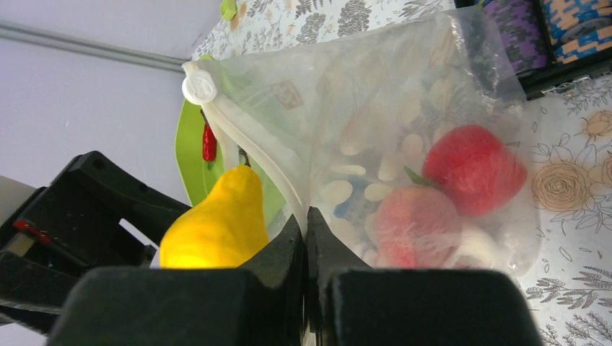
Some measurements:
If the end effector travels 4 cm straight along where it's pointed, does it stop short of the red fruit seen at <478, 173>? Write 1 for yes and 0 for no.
1

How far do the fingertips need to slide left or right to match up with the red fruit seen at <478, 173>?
Right by 14 cm.

